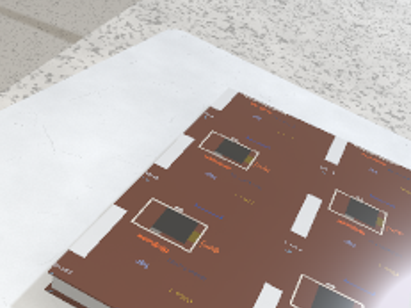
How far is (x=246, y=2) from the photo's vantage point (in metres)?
0.547

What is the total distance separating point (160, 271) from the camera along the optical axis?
23.0 centimetres

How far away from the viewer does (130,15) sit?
45.3cm

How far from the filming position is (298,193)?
29.9 cm

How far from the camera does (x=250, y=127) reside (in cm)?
34.0

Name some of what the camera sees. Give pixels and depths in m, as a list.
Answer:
- book [257, 251]: 0.255 m

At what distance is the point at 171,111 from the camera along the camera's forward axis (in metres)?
0.352

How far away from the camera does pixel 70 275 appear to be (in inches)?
8.48

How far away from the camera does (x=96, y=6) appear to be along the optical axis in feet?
7.071
